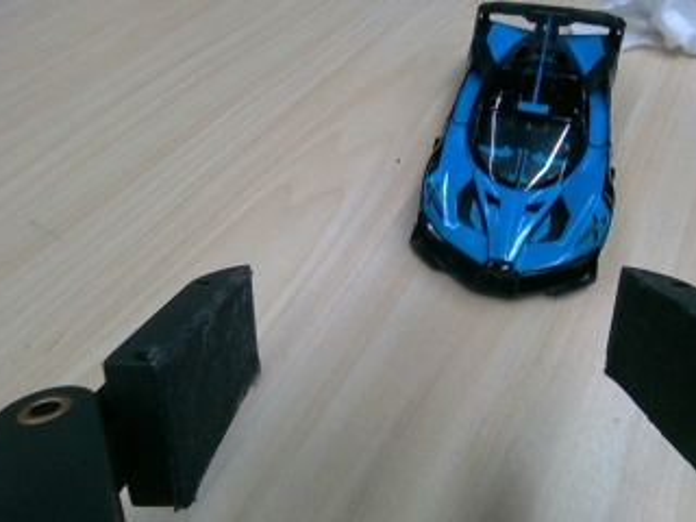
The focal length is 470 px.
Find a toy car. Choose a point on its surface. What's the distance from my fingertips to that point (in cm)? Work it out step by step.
Where the fingertips would meet: pixel (431, 292), depth ~ 11.4 cm
Toy car: pixel (514, 216), depth ~ 16.2 cm
Ahead = object depth - fingertip depth = 16.2 - 11.4 = 4.8 cm
Right of the fingertips ~ 3.3 cm
Down from the fingertips ~ -2.3 cm
Distance = sqrt(ahead**2 + right**2 + down**2) = sqrt(4.8**2 + 3.3**2 + (-2.3)**2) = 6.3 cm
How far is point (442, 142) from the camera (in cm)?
18.3
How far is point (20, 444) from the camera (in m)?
0.055
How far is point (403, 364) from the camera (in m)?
0.152
